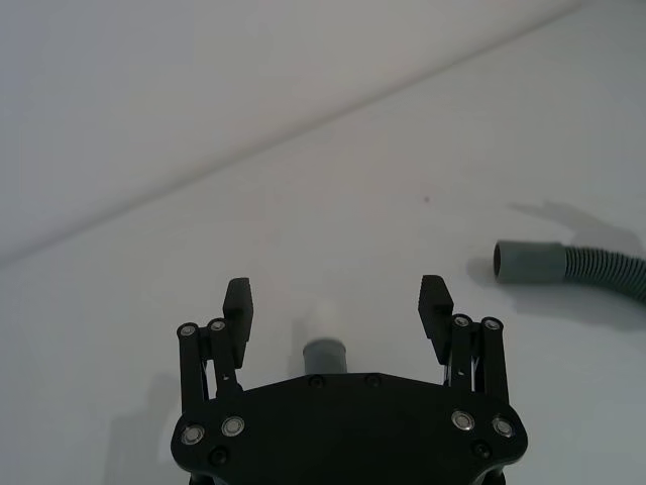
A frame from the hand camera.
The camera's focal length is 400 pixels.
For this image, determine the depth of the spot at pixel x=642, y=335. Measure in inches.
Approximately 10 in.
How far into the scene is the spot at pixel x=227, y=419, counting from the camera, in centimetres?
Roughly 10 cm from the viewpoint.
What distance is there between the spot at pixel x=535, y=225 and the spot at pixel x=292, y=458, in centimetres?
I get 30 cm.
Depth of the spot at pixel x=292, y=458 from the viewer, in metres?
About 0.09 m from the camera.
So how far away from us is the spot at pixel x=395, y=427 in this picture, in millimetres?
99 mm.
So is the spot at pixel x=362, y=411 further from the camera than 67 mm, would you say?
yes
